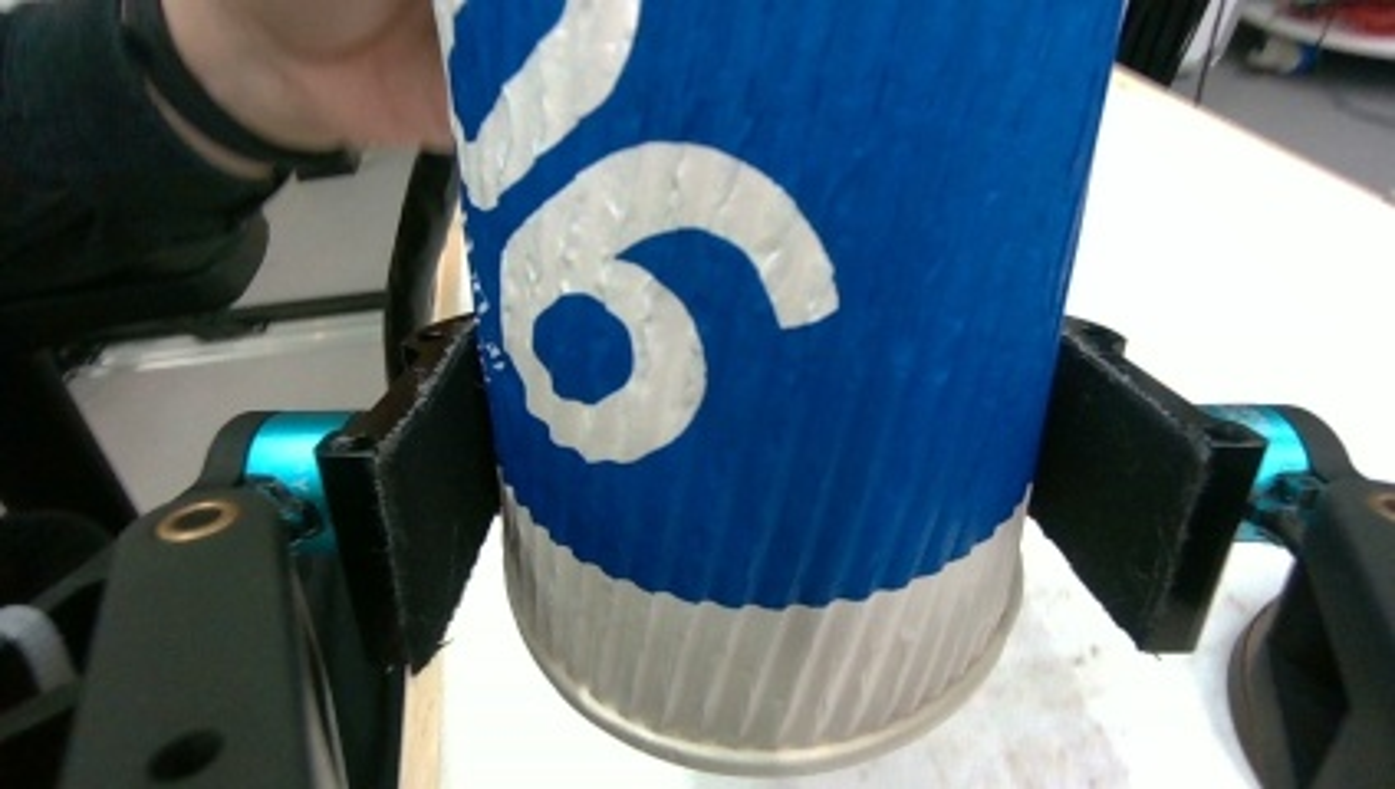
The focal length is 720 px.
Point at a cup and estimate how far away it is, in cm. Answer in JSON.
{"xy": [771, 175], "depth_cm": 6.0}
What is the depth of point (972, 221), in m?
0.063
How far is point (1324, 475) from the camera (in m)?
0.079
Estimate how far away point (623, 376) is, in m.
0.071
